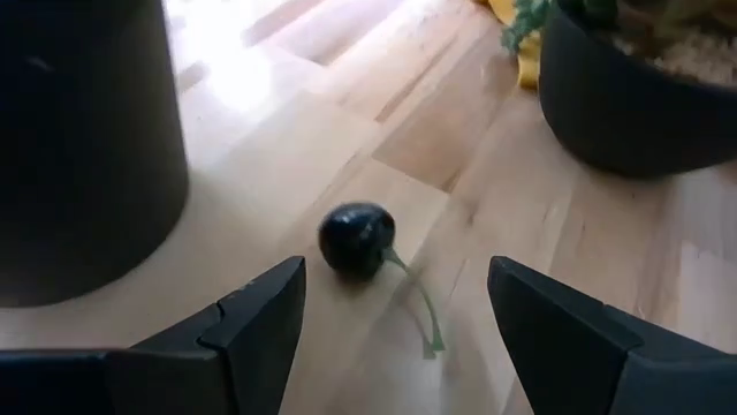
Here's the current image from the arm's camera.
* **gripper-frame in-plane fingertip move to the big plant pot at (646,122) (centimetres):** right: 9, up: 4
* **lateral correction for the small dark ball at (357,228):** left
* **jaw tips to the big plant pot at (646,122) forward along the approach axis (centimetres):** 4
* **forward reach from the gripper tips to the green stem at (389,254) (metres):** 0.02
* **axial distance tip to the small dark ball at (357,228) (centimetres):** 1
